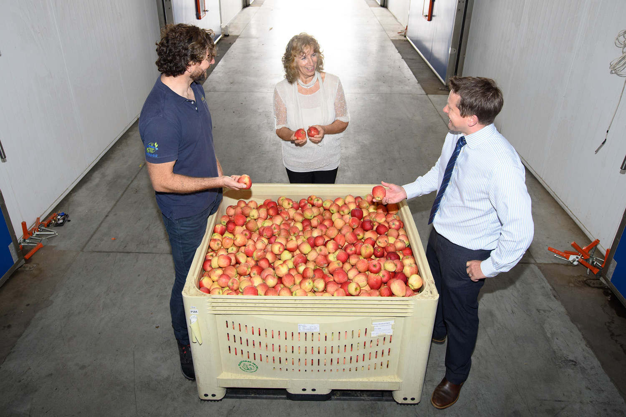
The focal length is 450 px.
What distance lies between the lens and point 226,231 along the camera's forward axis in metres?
3.14

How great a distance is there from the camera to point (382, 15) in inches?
634

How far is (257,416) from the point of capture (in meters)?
2.91

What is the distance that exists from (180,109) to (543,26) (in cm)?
508

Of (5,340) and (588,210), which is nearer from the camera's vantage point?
(5,340)

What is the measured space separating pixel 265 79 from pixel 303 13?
25.2 feet

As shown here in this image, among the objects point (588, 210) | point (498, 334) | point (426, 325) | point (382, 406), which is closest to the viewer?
point (426, 325)

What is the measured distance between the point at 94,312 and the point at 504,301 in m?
3.44

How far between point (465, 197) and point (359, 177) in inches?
138

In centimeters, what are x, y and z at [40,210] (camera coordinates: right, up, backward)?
(-289, -2, -481)

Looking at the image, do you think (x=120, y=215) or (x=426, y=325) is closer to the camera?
(x=426, y=325)

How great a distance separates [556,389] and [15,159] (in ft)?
16.4

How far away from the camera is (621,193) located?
414 centimetres

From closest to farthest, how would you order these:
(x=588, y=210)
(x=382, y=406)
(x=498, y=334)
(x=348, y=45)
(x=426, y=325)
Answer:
(x=426, y=325)
(x=382, y=406)
(x=498, y=334)
(x=588, y=210)
(x=348, y=45)

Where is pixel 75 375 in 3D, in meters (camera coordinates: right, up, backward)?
(-1.66, -1.17, -3.17)

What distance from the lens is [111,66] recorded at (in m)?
6.41

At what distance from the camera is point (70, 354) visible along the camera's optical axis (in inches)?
131

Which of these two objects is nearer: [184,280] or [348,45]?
[184,280]

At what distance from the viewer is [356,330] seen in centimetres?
246

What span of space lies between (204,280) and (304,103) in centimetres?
160

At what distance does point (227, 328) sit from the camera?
8.21ft

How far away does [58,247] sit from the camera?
4500 mm

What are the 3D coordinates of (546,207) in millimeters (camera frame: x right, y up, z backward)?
(2691, 7, -5219)
